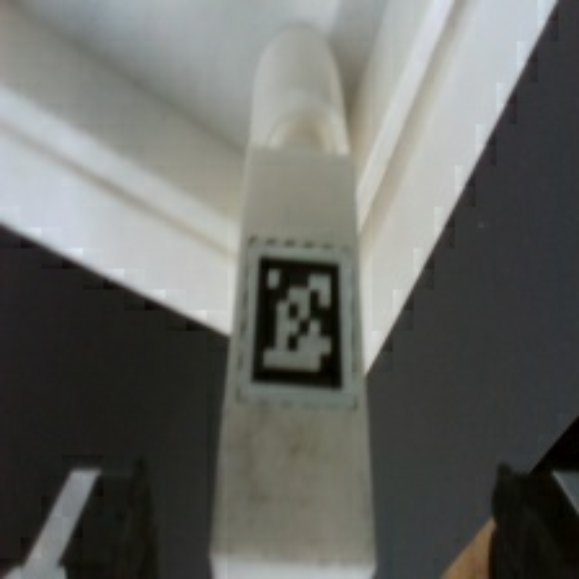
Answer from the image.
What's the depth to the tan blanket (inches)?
I can't tell, because I don't see any tan blanket.
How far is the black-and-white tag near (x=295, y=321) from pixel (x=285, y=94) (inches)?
The direct distance between the black-and-white tag near (x=295, y=321) and pixel (x=285, y=94) works out to 1.9 in.
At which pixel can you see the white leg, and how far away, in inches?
(x=298, y=440), 3.3 in
